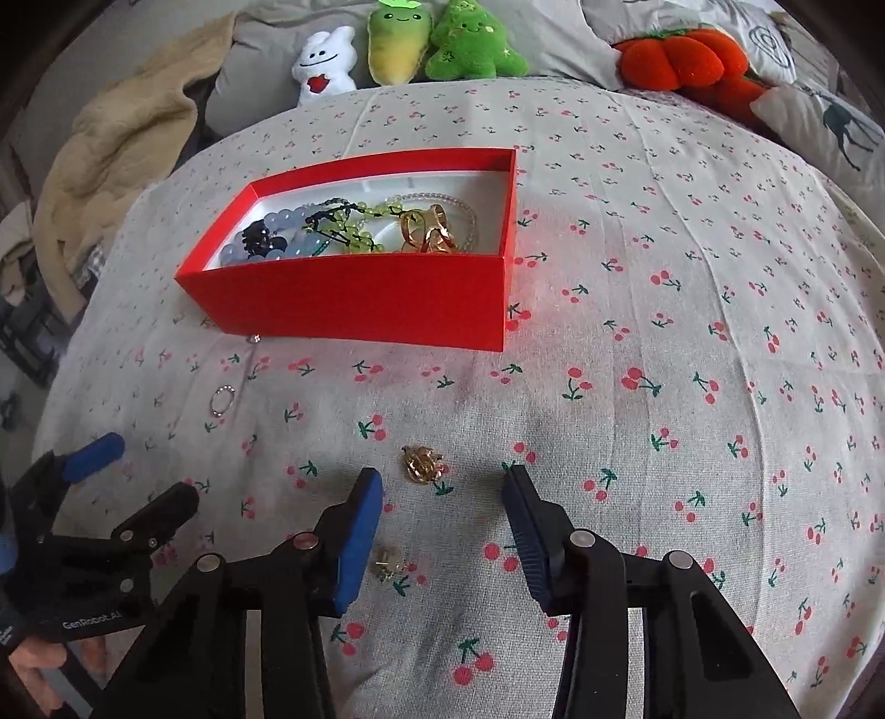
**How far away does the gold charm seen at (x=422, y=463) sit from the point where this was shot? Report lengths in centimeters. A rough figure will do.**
13

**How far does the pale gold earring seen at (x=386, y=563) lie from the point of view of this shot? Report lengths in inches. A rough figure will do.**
4

